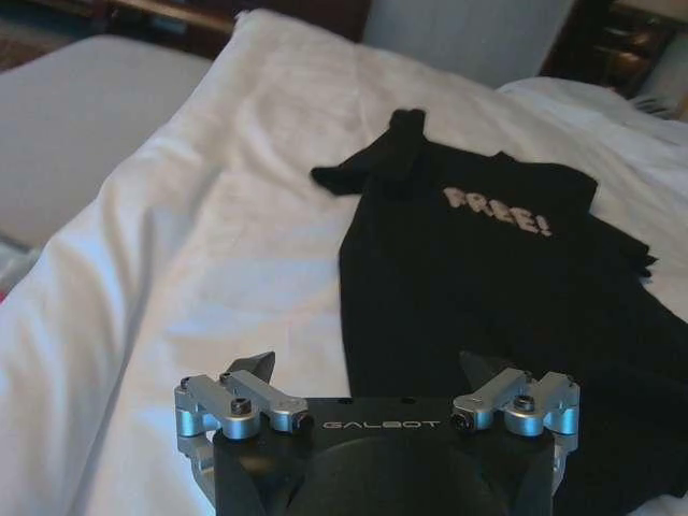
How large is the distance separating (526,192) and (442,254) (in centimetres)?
33.2

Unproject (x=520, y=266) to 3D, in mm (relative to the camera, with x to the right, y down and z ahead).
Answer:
(201, 2, 487)

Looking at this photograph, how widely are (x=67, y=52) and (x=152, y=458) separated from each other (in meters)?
1.347

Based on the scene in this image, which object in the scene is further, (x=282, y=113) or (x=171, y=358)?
(x=282, y=113)

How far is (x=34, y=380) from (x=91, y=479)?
6.8cm

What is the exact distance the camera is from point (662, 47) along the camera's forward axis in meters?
2.363

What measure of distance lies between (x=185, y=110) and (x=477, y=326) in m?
0.516

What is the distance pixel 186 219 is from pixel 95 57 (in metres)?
1.118

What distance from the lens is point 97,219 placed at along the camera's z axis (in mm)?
367

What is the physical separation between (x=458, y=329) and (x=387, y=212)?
16.2 centimetres

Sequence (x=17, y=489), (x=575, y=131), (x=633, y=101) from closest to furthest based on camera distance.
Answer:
(x=17, y=489), (x=575, y=131), (x=633, y=101)

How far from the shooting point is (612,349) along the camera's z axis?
0.413m

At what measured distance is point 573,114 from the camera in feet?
4.377

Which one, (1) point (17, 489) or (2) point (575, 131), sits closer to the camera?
(1) point (17, 489)

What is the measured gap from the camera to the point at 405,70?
1278 millimetres

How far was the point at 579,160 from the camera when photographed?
96.2 cm

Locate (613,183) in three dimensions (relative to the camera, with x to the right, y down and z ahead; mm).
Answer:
(573, -174, 902)

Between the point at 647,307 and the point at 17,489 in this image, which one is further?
the point at 647,307

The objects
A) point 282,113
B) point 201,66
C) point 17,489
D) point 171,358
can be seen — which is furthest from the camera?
point 201,66

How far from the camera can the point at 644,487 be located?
0.290 meters

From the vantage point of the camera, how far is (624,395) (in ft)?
1.167

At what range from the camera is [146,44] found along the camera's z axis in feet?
4.641

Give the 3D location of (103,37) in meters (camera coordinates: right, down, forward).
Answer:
(-0.794, -0.747, 1.381)
